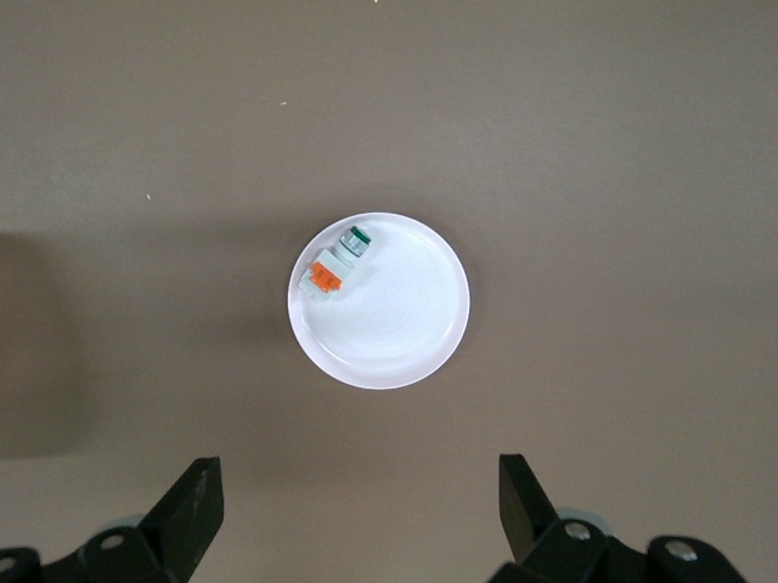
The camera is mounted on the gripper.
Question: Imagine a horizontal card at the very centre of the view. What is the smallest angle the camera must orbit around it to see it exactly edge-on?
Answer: 78°.

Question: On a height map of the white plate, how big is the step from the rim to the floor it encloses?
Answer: 15 mm.

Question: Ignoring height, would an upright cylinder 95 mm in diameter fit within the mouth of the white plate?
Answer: Yes.

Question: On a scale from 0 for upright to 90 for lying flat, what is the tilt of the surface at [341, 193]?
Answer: 90°.

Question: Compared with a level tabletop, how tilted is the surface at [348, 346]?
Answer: 3°.

